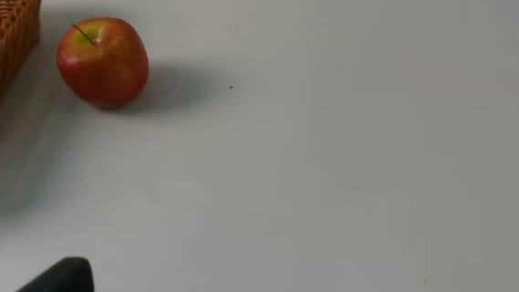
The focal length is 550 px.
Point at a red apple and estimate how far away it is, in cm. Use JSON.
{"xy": [102, 63], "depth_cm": 48.8}
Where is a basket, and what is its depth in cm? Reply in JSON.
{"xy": [19, 9], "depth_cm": 54.6}
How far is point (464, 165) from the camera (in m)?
0.46
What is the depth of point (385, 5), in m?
0.63
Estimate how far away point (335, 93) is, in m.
0.53
